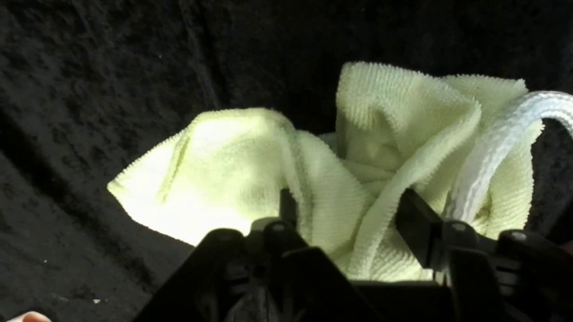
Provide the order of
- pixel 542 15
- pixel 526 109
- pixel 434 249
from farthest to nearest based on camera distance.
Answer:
pixel 542 15
pixel 526 109
pixel 434 249

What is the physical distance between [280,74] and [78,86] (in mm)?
120

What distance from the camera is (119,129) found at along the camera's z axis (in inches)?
8.06

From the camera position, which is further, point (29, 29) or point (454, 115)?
point (29, 29)

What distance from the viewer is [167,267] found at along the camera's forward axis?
0.812ft

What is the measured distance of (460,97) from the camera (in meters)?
0.151

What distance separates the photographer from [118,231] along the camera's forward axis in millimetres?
235

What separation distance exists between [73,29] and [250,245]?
0.525ft

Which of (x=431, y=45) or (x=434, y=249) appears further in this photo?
(x=431, y=45)

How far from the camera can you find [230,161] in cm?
17.2

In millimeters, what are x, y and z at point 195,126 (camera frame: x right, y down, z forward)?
(-50, -19, 177)

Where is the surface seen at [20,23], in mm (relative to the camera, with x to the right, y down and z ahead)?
(-147, -77, 181)

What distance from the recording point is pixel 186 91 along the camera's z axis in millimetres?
194

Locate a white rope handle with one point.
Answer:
(485, 152)

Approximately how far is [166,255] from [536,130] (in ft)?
0.790

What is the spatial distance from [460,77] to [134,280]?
0.261m

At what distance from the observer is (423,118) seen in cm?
15.6

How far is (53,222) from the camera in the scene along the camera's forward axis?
23.4 centimetres

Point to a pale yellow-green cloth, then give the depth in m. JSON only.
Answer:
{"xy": [233, 166], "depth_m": 0.171}
